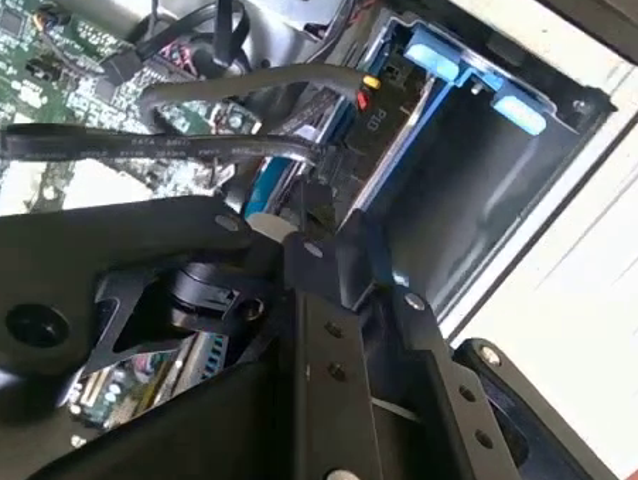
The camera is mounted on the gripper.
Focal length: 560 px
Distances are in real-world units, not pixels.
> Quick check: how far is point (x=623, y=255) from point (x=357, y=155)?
Around 25.7 cm, point to point.
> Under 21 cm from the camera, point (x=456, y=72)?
yep
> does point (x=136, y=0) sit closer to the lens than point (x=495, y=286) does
nope
